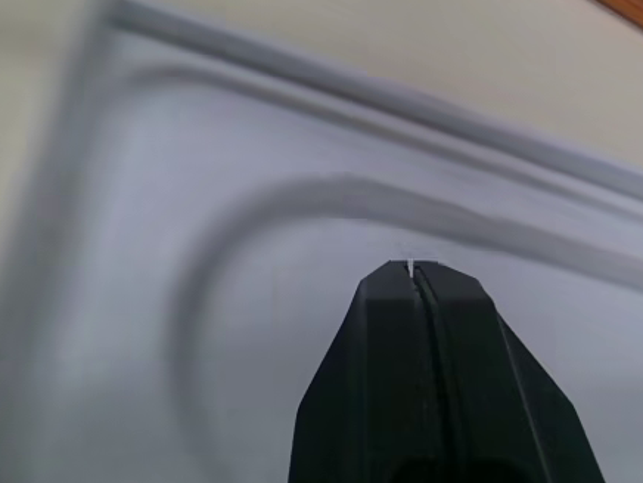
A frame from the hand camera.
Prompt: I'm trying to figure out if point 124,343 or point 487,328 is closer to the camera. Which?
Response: It's point 487,328.

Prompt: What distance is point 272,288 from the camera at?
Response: I'd estimate 4.1 inches.

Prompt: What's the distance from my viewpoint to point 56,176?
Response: I'd say 3.8 inches.

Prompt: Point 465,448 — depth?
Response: It's about 2.3 inches away.

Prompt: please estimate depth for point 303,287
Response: Its depth is about 4.2 inches.

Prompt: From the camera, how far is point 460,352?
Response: About 2.6 inches from the camera.

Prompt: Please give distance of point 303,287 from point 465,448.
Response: Roughly 2.1 inches.

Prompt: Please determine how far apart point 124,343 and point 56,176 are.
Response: About 1.2 inches.

